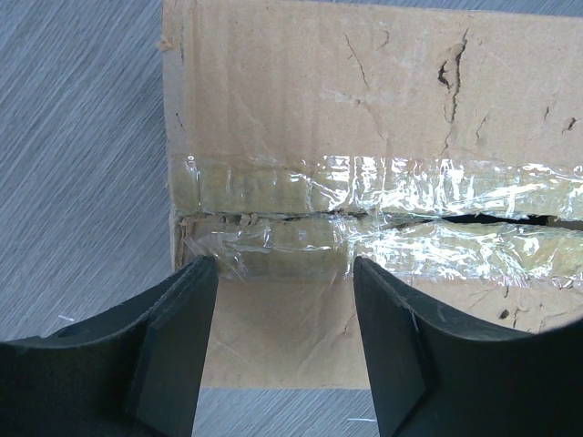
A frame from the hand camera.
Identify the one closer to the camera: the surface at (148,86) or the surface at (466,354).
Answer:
The surface at (466,354) is closer.
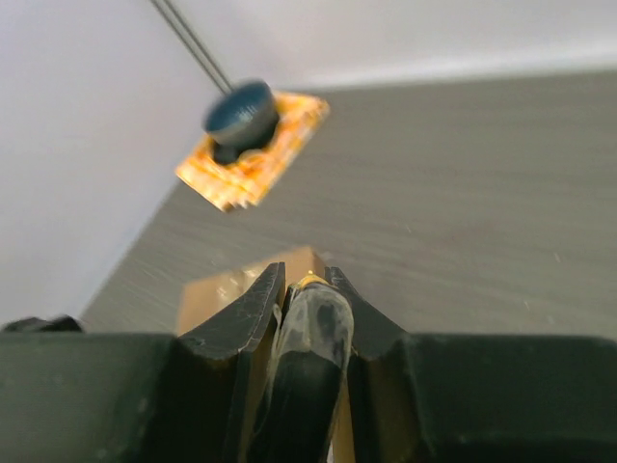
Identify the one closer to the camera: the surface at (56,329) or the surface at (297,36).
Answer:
The surface at (56,329) is closer.
